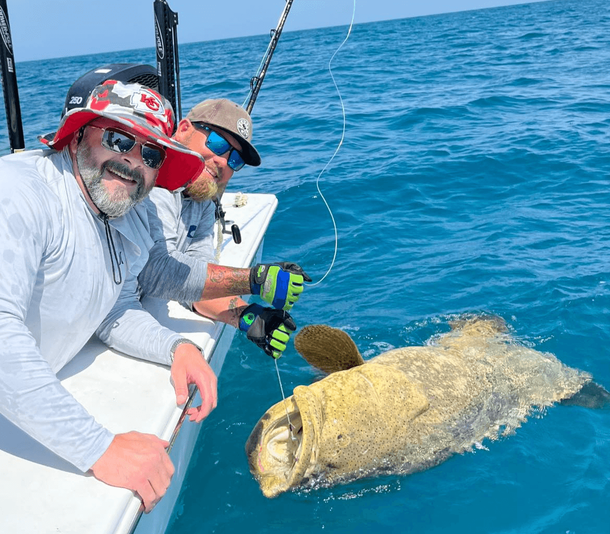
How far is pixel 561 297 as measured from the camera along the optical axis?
6.26m

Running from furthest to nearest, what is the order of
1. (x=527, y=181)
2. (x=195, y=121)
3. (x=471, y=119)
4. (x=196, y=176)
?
(x=471, y=119)
(x=527, y=181)
(x=195, y=121)
(x=196, y=176)

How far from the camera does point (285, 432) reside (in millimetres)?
3297

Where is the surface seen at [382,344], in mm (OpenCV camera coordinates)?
(703, 698, 5570)

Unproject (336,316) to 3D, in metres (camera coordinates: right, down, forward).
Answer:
(0.31, 0.49, 6.12)

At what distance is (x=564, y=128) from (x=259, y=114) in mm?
7568

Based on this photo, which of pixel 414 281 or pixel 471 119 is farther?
pixel 471 119

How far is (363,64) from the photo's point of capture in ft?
80.9

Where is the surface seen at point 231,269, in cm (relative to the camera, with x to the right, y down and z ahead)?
(-45, 1, 381)

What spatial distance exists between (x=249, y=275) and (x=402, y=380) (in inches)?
43.2

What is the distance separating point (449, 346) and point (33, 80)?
118 ft

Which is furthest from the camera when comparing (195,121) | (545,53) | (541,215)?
(545,53)

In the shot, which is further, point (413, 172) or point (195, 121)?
point (413, 172)

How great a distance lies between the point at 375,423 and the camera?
3316mm

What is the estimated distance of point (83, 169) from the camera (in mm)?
2656

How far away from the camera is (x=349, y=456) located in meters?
3.26

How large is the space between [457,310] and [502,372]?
1734 millimetres

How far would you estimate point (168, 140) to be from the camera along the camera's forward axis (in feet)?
8.86

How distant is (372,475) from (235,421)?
4.48 feet

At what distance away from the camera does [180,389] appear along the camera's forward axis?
3074mm

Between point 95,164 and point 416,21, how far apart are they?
72.3 m

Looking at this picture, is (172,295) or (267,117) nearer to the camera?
(172,295)

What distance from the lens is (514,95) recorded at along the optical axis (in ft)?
53.5
